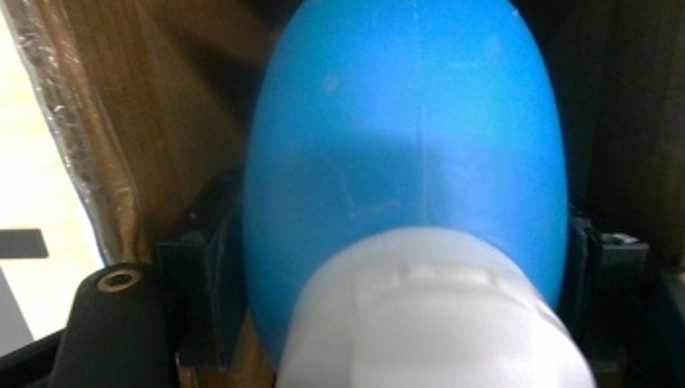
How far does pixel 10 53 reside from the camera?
0.751ft

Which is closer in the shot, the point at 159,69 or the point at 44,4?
the point at 44,4

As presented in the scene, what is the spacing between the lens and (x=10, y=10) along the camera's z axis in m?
0.054

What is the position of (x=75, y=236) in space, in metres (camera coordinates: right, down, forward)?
(-0.172, 0.027, 0.272)

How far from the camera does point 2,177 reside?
0.848ft

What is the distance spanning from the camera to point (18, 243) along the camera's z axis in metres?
0.276

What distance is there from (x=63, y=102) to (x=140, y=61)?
0.077 ft

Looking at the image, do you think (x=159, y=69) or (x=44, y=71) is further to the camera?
(x=159, y=69)

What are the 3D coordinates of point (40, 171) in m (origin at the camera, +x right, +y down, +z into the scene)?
(-0.185, -0.014, 0.256)

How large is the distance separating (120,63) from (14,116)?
23.0cm

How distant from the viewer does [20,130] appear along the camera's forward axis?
247mm

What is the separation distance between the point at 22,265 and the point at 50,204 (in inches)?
2.15

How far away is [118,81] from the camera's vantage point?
0.073 m

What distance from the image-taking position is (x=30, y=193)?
0.262 metres

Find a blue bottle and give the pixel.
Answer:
(403, 132)

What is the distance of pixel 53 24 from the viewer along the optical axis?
0.189 feet
